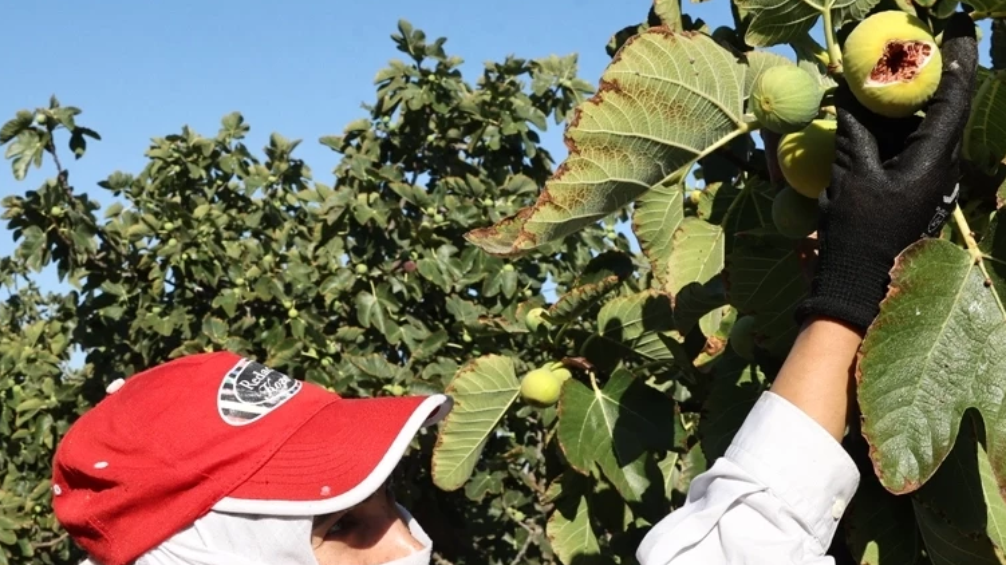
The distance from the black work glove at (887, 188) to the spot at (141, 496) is 666 mm.
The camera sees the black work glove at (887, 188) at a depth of 1130 mm.
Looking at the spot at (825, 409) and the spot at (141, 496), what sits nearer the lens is the spot at (825, 409).
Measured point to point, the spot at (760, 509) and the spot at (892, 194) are 209 mm apart.
